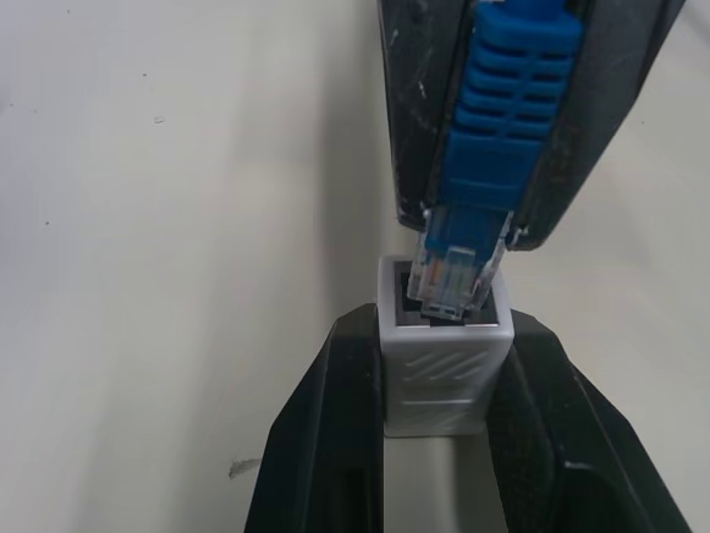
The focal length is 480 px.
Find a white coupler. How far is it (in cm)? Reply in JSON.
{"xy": [442, 377], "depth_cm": 7.8}
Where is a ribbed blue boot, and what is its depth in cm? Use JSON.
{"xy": [500, 115], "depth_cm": 5.5}
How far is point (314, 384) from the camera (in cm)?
6.8
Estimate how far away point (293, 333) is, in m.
0.10
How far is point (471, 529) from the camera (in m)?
0.09
